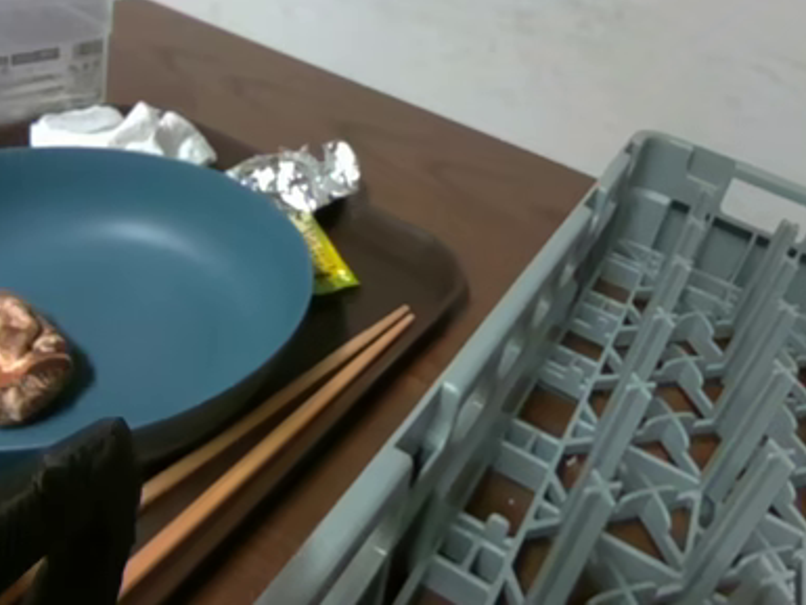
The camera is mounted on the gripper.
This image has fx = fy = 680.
Prompt: Distance of the brown tray @ (405, 266) from the gripper fingertips?
Response: About 0.337 m straight-line.

Prompt: How far away along the pointing direction is the foil @ (302, 178) from the gripper fingertips?
Response: 0.336 m or so.

Prompt: The foil @ (302, 178), relative to the gripper: left side or right side?
Response: Easy: left.

